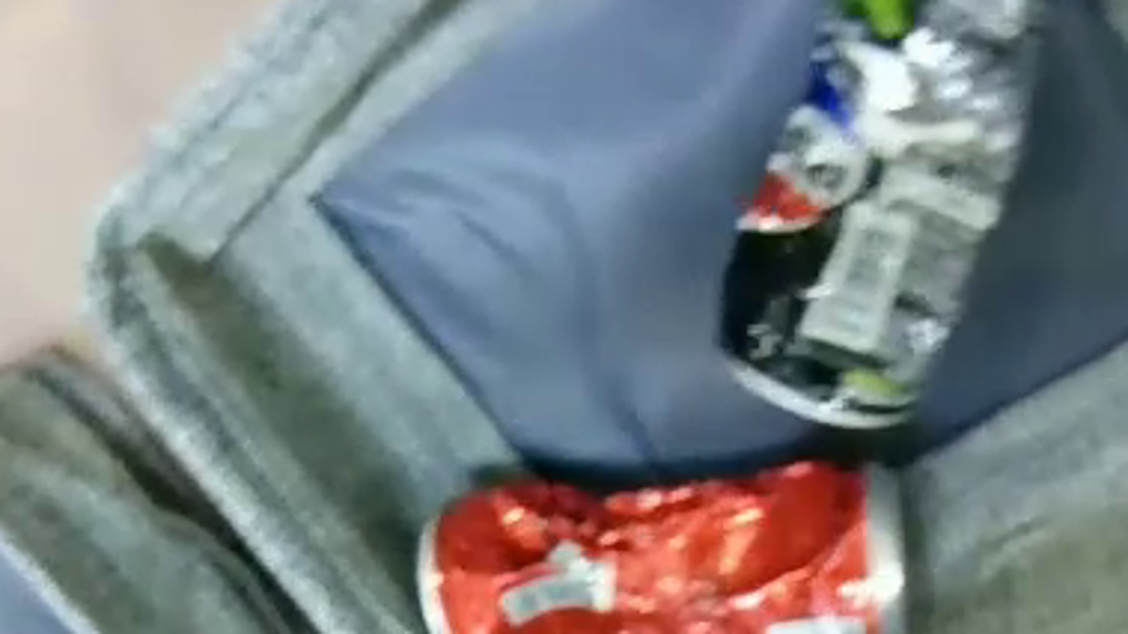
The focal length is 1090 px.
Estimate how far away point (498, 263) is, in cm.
29.2
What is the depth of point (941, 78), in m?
0.205
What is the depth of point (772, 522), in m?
0.262
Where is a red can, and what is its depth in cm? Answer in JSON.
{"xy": [671, 572], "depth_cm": 27.4}
